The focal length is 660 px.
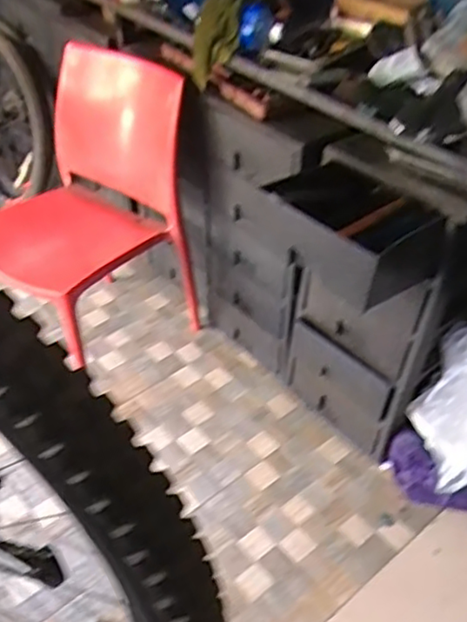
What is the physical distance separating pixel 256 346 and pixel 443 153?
97.0 centimetres

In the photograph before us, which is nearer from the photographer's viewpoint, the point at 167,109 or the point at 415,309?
the point at 415,309

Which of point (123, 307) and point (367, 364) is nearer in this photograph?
point (367, 364)

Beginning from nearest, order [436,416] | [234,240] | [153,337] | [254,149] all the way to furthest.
[436,416] < [254,149] < [234,240] < [153,337]

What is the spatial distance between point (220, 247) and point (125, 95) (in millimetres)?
486

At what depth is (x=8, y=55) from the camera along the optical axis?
236.4 cm

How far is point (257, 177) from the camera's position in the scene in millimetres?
1662

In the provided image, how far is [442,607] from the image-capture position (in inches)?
56.66

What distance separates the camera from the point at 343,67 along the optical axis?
1349 millimetres

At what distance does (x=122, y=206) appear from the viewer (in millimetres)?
2081

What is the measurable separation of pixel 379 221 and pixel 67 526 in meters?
1.016

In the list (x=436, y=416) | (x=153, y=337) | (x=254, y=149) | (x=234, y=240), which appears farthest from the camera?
(x=153, y=337)

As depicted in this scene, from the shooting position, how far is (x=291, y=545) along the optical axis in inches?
61.45

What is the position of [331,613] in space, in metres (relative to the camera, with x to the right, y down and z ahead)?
(0.219, 0.676, 1.441)

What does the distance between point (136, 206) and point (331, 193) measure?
2.691ft

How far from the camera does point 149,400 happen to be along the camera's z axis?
1909 mm

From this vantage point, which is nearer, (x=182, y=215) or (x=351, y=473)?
(x=351, y=473)

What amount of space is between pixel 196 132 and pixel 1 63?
1.149m

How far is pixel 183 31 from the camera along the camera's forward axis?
1.729m

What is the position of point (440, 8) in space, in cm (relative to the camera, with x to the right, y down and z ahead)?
(43.3, -63.3, 139.6)

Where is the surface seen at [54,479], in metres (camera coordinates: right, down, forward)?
(-0.106, 0.099, 0.382)

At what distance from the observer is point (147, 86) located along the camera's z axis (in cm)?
169.8

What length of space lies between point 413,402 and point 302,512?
39.1cm
